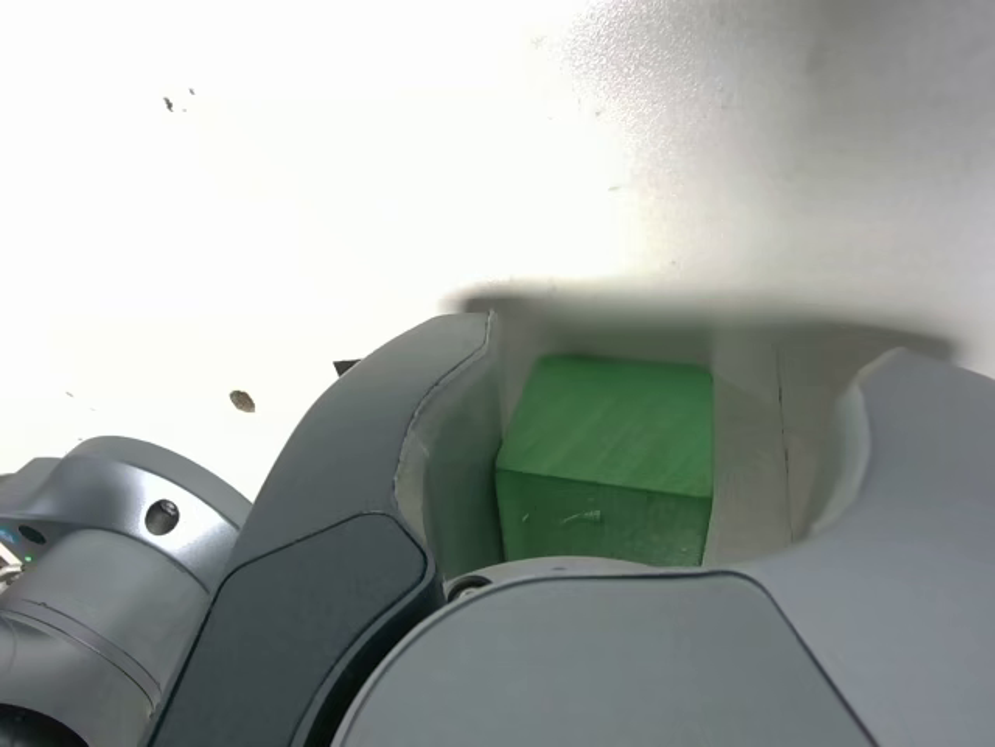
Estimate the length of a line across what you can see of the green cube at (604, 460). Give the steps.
Physical size ~ 4.0 cm
Edges: (498, 456), (711, 464)
Size in the image = sqrt((711 - 498)**2 + (464 - 456)**2) = 213 px
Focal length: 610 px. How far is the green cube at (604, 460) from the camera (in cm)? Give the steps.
Distance from the camera = focal length * physical size / size in the image = 610 * 4.0 / 213 = 11.5 cm
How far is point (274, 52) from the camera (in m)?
0.120
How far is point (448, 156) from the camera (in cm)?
12.3
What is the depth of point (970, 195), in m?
0.101
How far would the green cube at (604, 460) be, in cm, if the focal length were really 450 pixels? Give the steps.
Distance from the camera = focal length * physical size / size in the image = 450 * 4.0 / 213 = 8.5 cm
